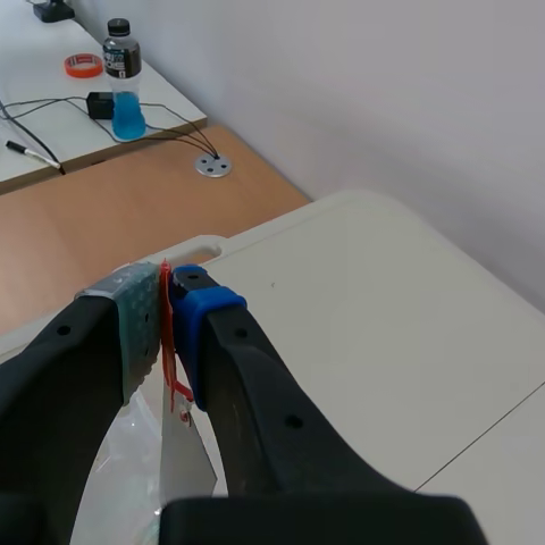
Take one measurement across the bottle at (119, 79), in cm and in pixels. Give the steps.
True size ~ 5.8 cm
Endpoints: (108, 80), (139, 78)
Size in the image = sqrt((139 - 108)**2 + (80 - 78)**2) = 31 px
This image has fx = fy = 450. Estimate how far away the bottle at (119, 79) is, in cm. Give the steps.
Depth = focal length * true size / size in the image = 450 * 5.8 / 31 = 84.2 cm
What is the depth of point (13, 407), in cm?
6.7
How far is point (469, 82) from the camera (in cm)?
51.0
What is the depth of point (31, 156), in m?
0.865
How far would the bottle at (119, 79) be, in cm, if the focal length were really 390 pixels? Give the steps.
Depth = focal length * true size / size in the image = 390 * 5.8 / 31 = 73.0 cm
